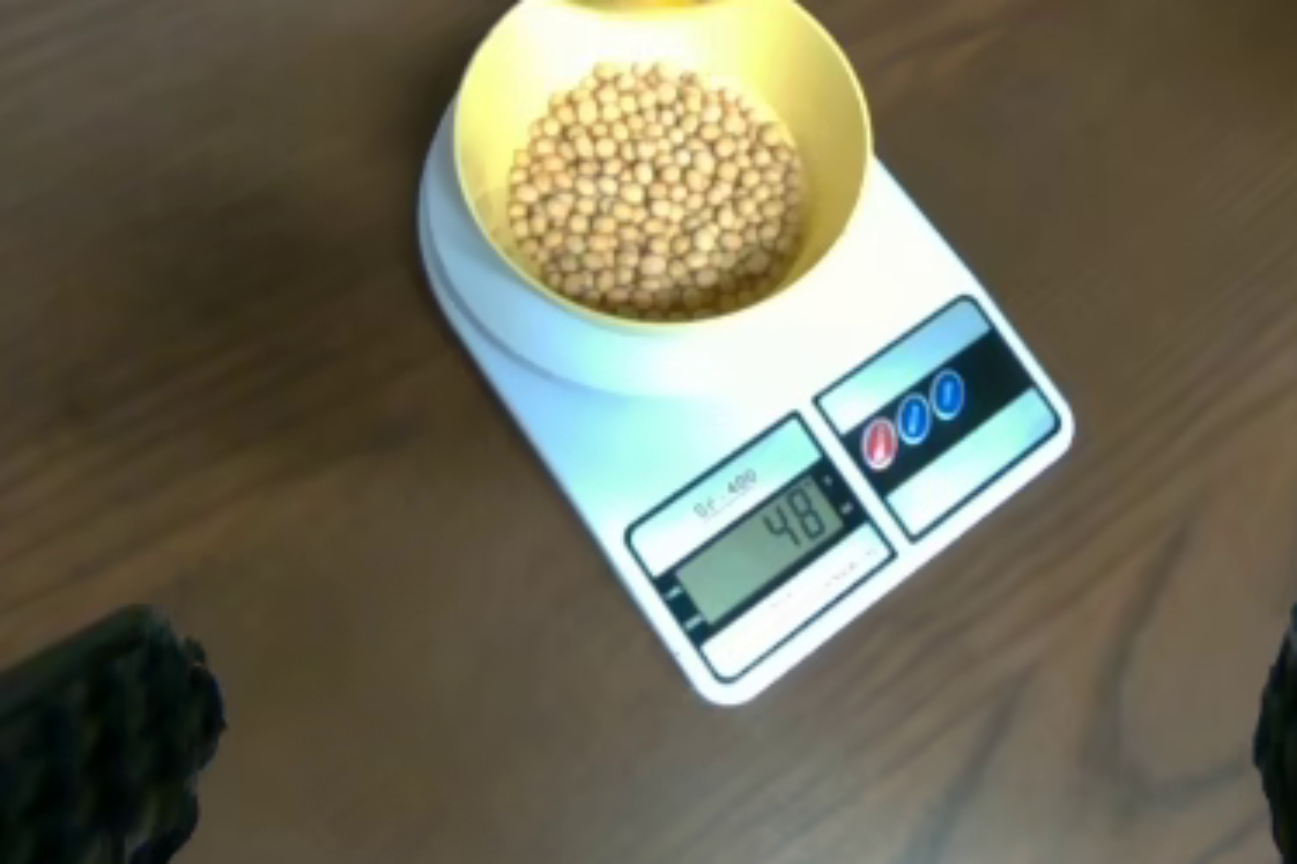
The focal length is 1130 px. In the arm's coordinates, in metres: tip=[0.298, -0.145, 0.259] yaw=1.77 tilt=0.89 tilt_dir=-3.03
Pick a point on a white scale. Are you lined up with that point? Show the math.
White scale: pixel (782, 456)
Spot straight below the gripper: (647, 765)
Offset right in the picture ≈ 0.038 m
Offset up in the picture ≈ 0.090 m
Picture right, in the arm's axes = (cos(yaw), sin(yaw)) = (cos(1.77), sin(1.77)) = (-0.198, 0.980)
Picture up, in the arm's axes = (-sin(yaw), cos(yaw)) = (-0.980, -0.198)
Move = offset right × picture right + offset up × picture up = 0.038 × (-0.198, 0.980) + 0.090 × (-0.980, -0.198) = (-0.096, 0.019) m
Goal = tip + move = (0.298, -0.145) + (-0.096, 0.019) = (0.202, -0.126) m
Length of the move = √((-0.096)² + 0.019²) = 0.098 m
Lined up (within 0.02 m)? 0.098 ≥ 0.02, so no
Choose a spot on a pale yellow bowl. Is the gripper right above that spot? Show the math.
Pale yellow bowl: pixel (750, 39)
Spot straight below the gripper: (647, 765)
Offset right in the picture ≈ 0.021 m
Offset up in the picture ≈ 0.206 m
Picture right, in the arm's axes = (cos(yaw), sin(yaw)) = (cos(1.77), sin(1.77)) = (-0.198, 0.980)
Picture up, in the arm's axes = (-sin(yaw), cos(yaw)) = (-0.980, -0.198)
Move = offset right × picture right + offset up × picture up = 0.021 × (-0.198, 0.980) + 0.206 × (-0.980, -0.198) = (-0.206, -0.020) m
Goal = tip + move = (0.298, -0.145) + (-0.206, -0.020) = (0.092, -0.165) m
Length of the move = √((-0.206)² + (-0.020)²) = 0.207 m
Lined up (within 0.02 m)? 0.207 ≥ 0.02, so no
